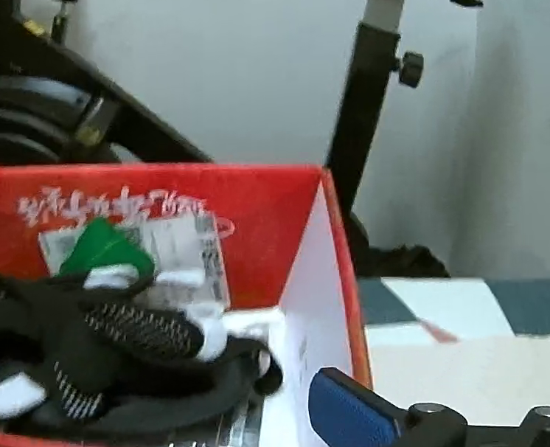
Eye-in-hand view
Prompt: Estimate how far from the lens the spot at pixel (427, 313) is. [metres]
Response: 0.435

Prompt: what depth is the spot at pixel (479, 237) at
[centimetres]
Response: 102.8

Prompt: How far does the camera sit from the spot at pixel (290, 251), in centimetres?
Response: 37.4

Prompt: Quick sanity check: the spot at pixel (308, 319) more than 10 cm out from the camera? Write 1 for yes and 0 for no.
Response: 1

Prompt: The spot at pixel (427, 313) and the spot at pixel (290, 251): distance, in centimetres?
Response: 14.1

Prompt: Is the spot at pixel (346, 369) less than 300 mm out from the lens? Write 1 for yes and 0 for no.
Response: 1

